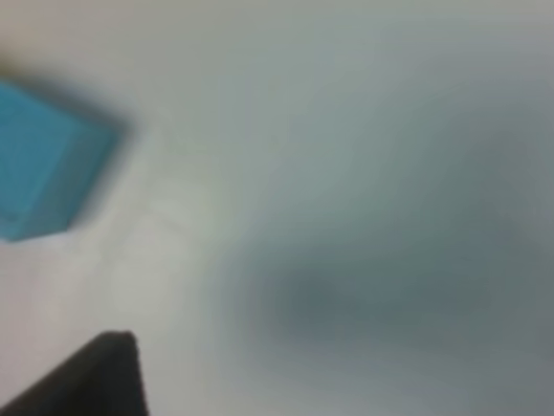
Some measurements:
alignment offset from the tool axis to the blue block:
left 9 centimetres; up 1 centimetre
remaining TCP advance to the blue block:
9 centimetres
